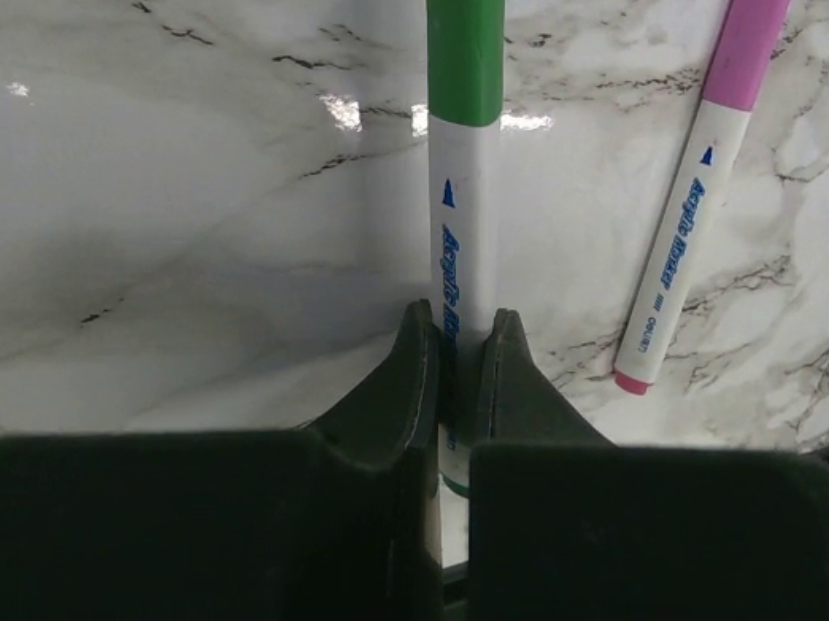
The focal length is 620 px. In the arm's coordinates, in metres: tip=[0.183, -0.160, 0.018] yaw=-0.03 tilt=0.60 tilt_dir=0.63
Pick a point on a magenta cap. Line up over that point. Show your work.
Magenta cap: at (759, 2)
Where the gripper would land: (456, 307)
Error right in the picture ≈ 0.077 m
Error up in the picture ≈ 0.067 m
Picture right, in the arm's axes = (cos(yaw), sin(yaw)) = (cos(-0.03), sin(-0.03)) = (1.000, -0.030)
Picture up, in the arm's axes = (-sin(yaw), cos(yaw)) = (0.030, 1.000)
Move = error right × picture right + error up × picture up = 0.077 × (1.000, -0.030) + 0.067 × (0.030, 1.000) = (0.079, 0.065) m
Target = tip + move = (0.183, -0.160) + (0.079, 0.065) = (0.262, -0.095) m
Distance to move = √(0.079² + 0.065²) = 0.102 m
Already lined up (within 0.02 m)? 0.102 ≥ 0.02, so no
